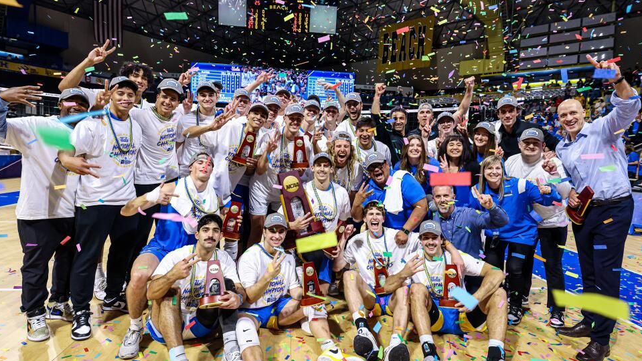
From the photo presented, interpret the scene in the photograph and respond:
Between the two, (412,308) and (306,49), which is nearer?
(412,308)

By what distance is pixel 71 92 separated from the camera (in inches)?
116

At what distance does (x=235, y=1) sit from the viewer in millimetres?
14693

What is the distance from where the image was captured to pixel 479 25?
18587 mm

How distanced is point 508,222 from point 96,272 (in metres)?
4.01

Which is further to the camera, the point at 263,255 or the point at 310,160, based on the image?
the point at 310,160

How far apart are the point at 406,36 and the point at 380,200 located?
11.3 meters

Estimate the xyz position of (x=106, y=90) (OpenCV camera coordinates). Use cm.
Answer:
(-182, -76, 323)

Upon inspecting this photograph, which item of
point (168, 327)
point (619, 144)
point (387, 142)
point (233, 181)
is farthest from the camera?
point (387, 142)

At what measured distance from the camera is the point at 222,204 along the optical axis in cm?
333

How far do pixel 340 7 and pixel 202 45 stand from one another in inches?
336

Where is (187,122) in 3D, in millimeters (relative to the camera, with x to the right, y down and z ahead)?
(-1369, -595, 3879)

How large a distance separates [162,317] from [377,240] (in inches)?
69.2

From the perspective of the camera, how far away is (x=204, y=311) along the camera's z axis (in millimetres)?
2666

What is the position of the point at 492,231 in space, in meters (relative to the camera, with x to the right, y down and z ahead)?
(1.59, 0.48, 3.49)

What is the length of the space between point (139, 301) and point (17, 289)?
2.08m

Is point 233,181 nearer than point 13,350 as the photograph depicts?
No

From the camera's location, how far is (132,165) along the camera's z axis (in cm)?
310

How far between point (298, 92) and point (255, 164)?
1263 centimetres

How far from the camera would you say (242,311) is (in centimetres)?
276

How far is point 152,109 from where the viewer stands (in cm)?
348

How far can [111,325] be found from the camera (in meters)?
3.12

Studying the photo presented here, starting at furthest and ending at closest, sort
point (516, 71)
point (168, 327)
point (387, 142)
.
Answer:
point (516, 71) > point (387, 142) > point (168, 327)
